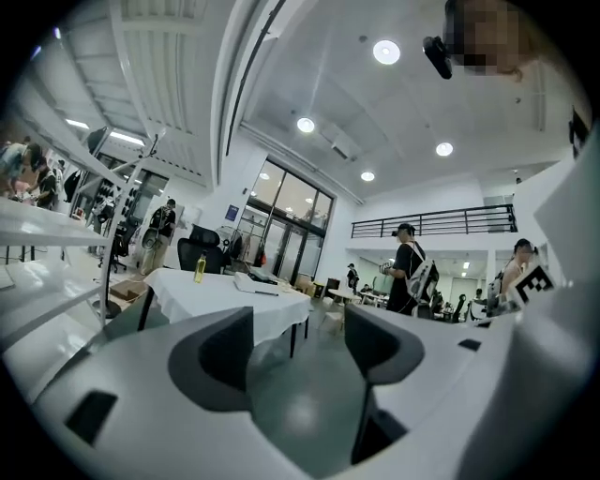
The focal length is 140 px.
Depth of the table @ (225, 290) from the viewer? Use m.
I'd say 0.790 meters.
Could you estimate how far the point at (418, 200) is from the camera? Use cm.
Somewhere near 424.2 centimeters.
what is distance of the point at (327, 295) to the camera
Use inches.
The point at (327, 295) sits about 201.1 inches away.
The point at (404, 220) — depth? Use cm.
Maybe 450.0 centimeters.
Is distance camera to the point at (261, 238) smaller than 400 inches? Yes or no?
Yes
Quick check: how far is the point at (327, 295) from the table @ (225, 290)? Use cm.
Roughly 492.8 centimeters in a straight line.
